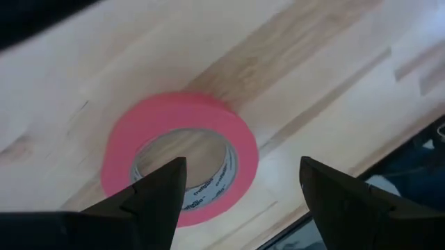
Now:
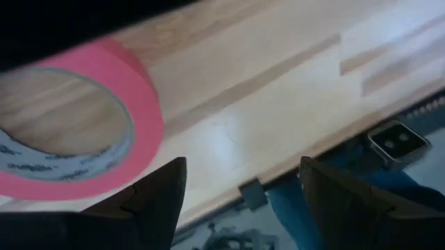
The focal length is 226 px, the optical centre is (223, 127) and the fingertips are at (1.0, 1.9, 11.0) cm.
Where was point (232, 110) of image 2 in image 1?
[295, 139]
